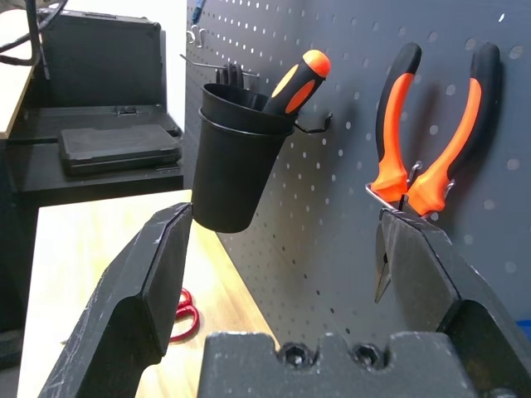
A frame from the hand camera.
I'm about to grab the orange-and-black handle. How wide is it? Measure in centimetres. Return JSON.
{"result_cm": 2.4}
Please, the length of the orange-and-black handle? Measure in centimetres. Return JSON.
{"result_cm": 5.3}
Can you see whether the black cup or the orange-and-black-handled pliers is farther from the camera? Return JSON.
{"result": "black cup"}
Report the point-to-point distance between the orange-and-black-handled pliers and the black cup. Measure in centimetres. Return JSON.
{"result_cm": 15.5}
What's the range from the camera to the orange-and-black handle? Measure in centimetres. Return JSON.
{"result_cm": 23.1}
